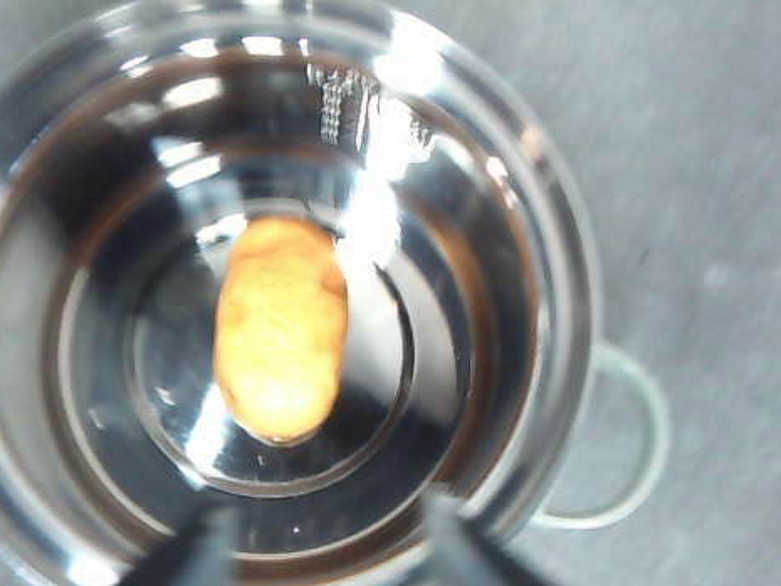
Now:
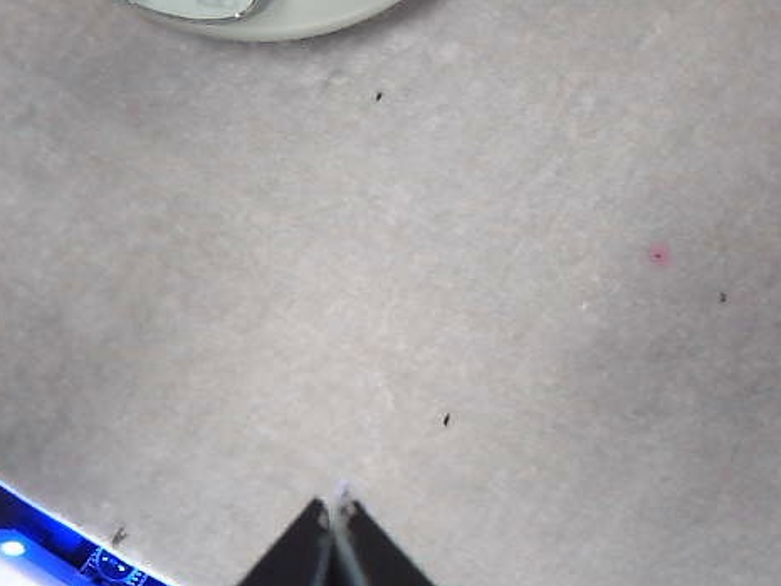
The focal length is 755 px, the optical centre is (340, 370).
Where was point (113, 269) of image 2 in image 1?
out of view
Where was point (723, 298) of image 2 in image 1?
out of view
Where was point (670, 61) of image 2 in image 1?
[691, 584]
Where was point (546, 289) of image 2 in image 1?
out of view
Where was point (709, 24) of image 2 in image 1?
[727, 542]
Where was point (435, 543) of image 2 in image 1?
out of view
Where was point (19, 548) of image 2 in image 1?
out of view
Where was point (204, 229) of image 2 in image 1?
out of view
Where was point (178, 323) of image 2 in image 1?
out of view
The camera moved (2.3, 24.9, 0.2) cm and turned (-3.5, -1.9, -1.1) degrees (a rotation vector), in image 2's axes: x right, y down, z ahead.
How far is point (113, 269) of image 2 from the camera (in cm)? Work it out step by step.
Same point in image 1: out of view, so can't triangulate
Depth by eye ≈ 37.1 cm
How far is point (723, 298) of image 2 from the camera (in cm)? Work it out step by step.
Same point in image 1: out of view, so can't triangulate
Depth by eye ≈ 37.6 cm
